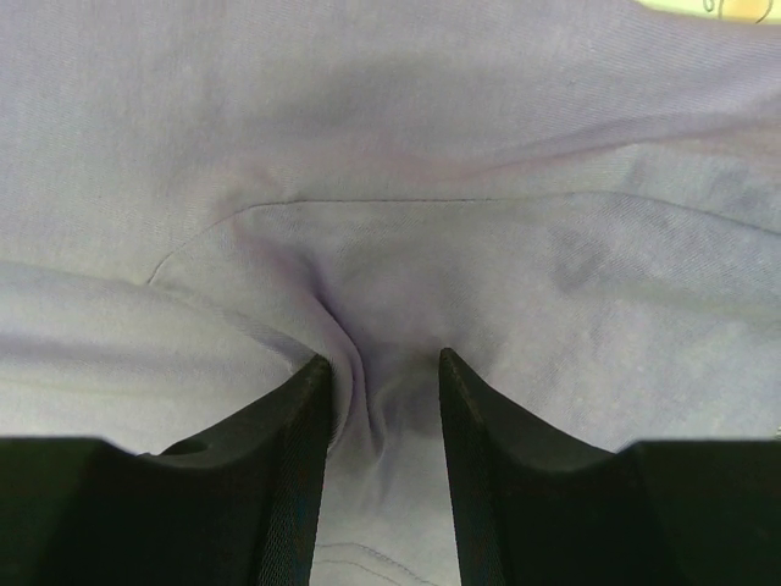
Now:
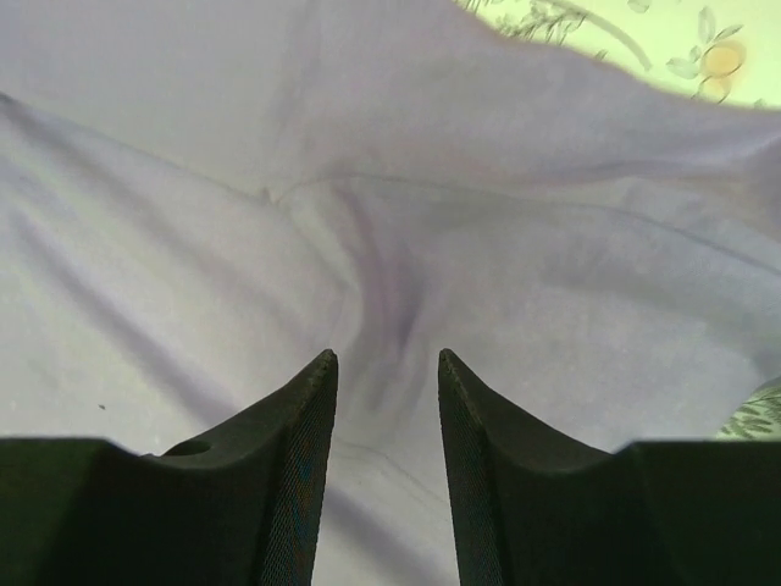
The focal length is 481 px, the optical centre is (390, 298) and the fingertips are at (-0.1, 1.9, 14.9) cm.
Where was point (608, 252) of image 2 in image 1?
[610, 249]
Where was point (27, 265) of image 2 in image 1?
out of view
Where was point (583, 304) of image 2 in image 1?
[583, 318]
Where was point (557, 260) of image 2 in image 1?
[544, 270]
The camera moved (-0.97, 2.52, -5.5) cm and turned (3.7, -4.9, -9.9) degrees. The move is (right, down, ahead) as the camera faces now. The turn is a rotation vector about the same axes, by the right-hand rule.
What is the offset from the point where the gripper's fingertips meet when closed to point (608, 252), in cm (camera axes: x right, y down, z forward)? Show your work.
In image 1: (610, 249)
Lens distortion: small
Without the rotation = (610, 249) rotated by (-3.7, 4.9, 9.9) degrees = (664, 322)
Parallax in y = 322 - 252 = 70 px
Pixels from centre = 322 - 298 = 24 px
Depth = (focal length × move down - pixels from centre × move ahead) / parallax = (481 × 2.52 - 24 × (-5.5)) / 70 = (1212.12 - (-132)) / 70 = 1344.12 / 70 = 19.2 cm
Right of the camera = (x - centre x) × depth / focal length = (608 - 390) × 19.2 / 481 = 8.7 cm
Down from the camera = (y - centre y) × depth / focal length = (252 - 298) × 19.2 / 481 = -1.8 cm
Offset = (right, down, depth) - fingertips = (8.7, -1.8, 19.2) - (-0.1, 1.9, 14.9) = (8.8, -3.7, 4.3) cm
Would the fingertips close on that exact spot? no
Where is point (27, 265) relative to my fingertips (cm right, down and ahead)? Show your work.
In image 1: out of view, so can't triangulate
Estimated depth ≈ 23.2 cm
Right of the camera ≈ -17.8 cm
Down from the camera ≈ -1.6 cm
Offset = (right, down, depth) - fingertips = (-17.8, -1.6, 23.2) - (-0.1, 1.9, 14.9) = (-17.7, -3.5, 8.3) cm
Would the fingertips close on that exact spot? no
